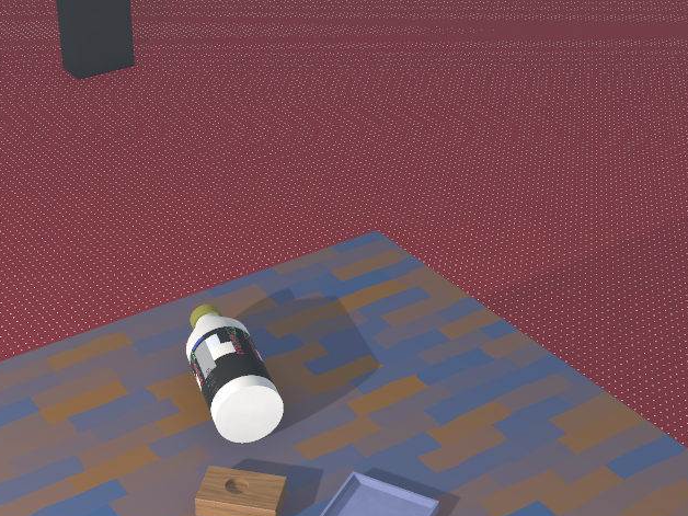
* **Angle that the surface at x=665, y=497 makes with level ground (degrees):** 0 degrees
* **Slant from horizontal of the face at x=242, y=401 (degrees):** 90 degrees
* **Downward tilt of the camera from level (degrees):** 32 degrees
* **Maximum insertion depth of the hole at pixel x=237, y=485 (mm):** 5mm
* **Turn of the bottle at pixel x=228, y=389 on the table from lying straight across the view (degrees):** 71 degrees
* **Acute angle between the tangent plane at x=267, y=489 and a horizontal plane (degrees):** 0 degrees
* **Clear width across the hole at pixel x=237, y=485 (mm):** 19mm
